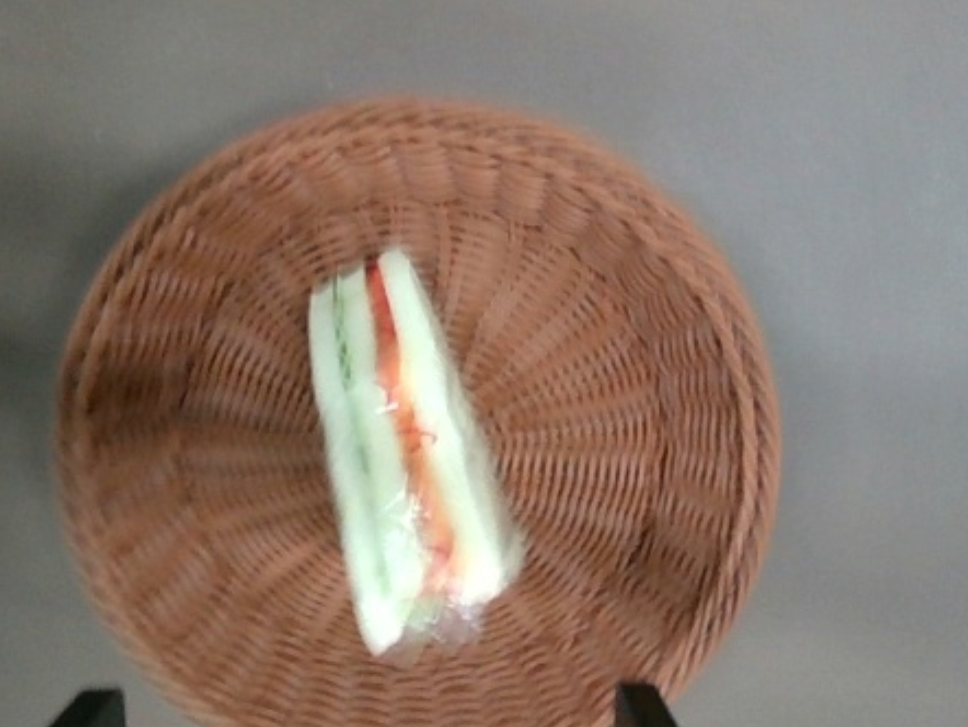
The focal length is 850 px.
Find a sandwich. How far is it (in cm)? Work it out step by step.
Pixel: (401, 458)
Opposite edges: (326, 466), (480, 432)
Span in pixels = sqrt((480 - 326)^2 + (466 - 432)^2) = 158 px
Physical span: about 5.7 cm
Depth = focal length * physical span / span in pixels = 850 * 5.7 / 158 = 30.7 cm
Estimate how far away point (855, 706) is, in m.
0.42
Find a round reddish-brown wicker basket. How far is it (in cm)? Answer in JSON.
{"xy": [638, 283], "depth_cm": 35.2}
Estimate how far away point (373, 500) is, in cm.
29.1
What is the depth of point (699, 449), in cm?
36.6
